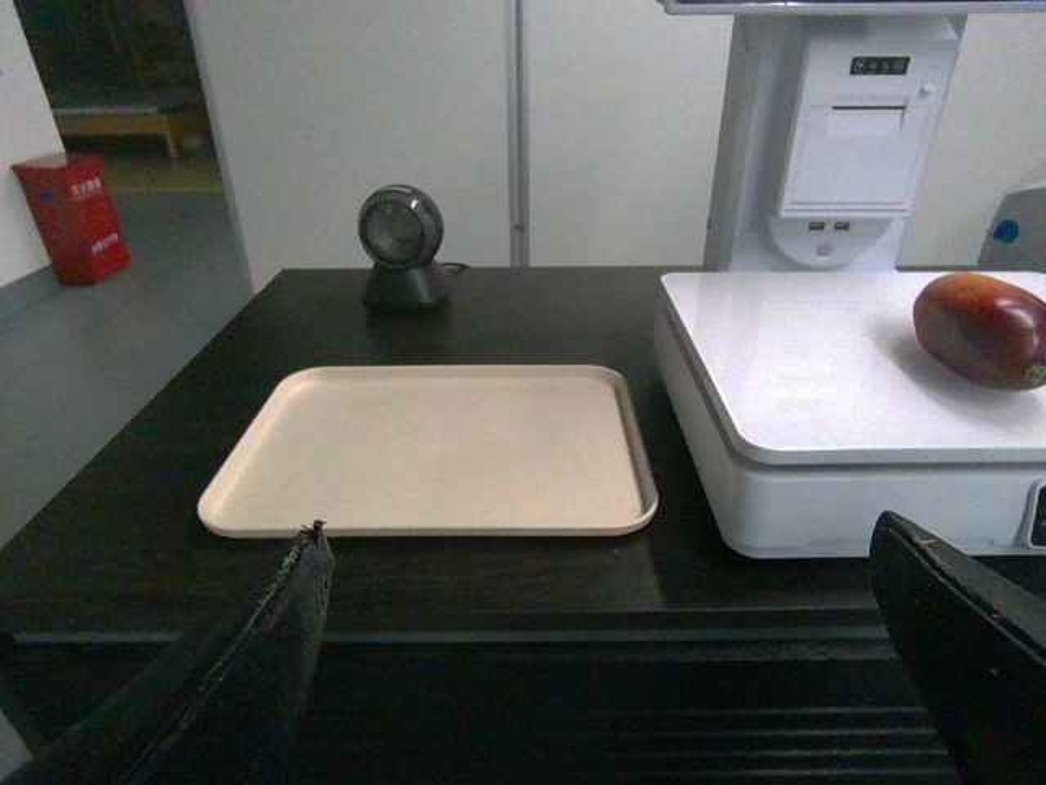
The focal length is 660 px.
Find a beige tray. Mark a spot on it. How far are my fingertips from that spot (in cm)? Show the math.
Where the fingertips would meet: pixel (597, 554), depth ≈ 10.0 cm
Beige tray: pixel (404, 448), depth ≈ 50.0 cm
Forward = object depth − fingertip depth = 50.0 − 10.0 = 40.0 cm
Right of the fingertips ≈ -11.2 cm
Down from the fingertips ≈ 1.0 cm
Total distance = √(forward² + right² + down²) = √(40.0² + (-11.2)² + 1.0²) = 41.6 cm
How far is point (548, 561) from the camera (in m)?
0.397
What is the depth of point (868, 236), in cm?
63.0
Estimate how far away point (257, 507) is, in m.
0.439
